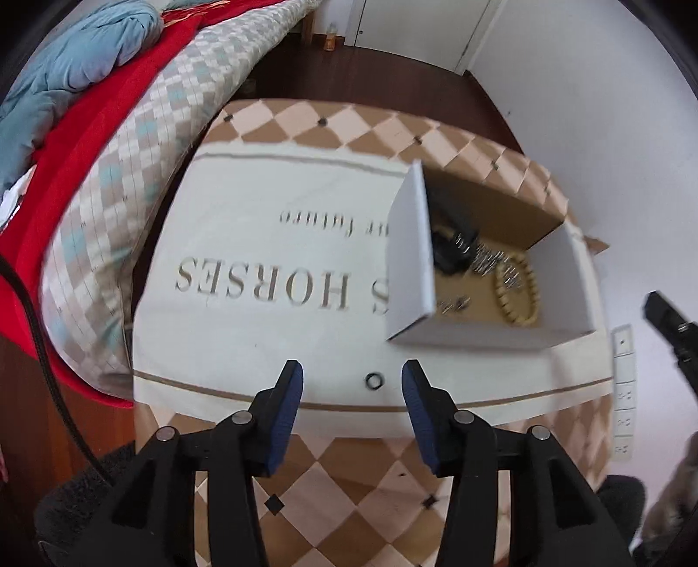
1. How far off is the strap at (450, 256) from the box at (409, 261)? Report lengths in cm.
Around 7.5 centimeters.
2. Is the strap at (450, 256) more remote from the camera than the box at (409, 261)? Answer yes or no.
Yes
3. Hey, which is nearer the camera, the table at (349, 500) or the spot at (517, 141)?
Pretty sure it's the table at (349, 500).
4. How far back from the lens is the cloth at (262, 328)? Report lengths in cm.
It's about 18.8 centimeters away.
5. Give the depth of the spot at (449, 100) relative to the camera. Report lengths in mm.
I'd say 1189 millimeters.
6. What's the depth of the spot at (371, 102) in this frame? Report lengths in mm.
About 1016 millimeters.
